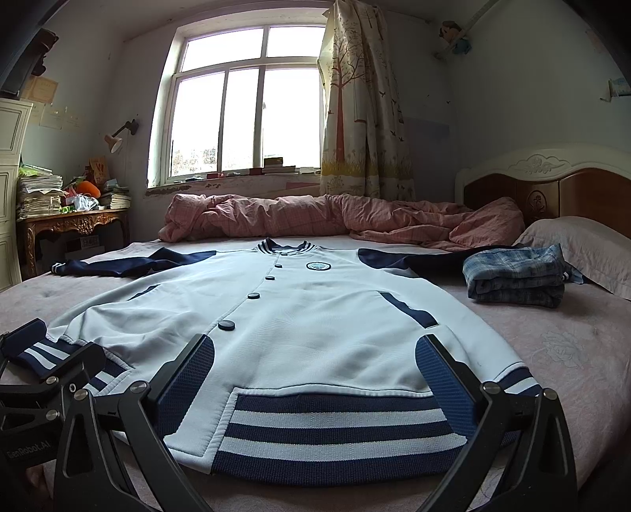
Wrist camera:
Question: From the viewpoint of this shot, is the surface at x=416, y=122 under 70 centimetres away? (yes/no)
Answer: no

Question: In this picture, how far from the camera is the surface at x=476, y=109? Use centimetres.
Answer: It's about 110.6 centimetres away.

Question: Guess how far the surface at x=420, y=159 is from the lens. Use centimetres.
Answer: Estimated at 141.8 centimetres.

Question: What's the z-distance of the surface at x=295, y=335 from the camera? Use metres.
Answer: The camera is 0.215 metres from the surface at x=295, y=335.

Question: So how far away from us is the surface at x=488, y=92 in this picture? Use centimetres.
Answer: About 94.3 centimetres from the camera.

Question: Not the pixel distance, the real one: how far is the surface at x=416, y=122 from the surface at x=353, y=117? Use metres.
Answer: The distance is about 0.530 metres.

